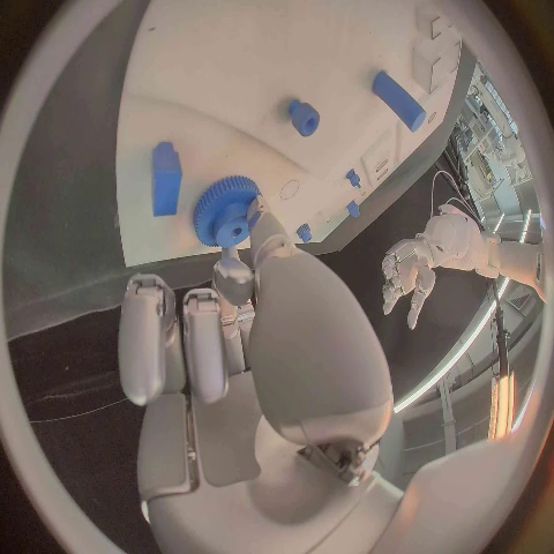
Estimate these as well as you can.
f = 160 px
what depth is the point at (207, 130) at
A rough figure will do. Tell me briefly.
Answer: It's 3 inches away.
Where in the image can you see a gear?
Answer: (225, 210)
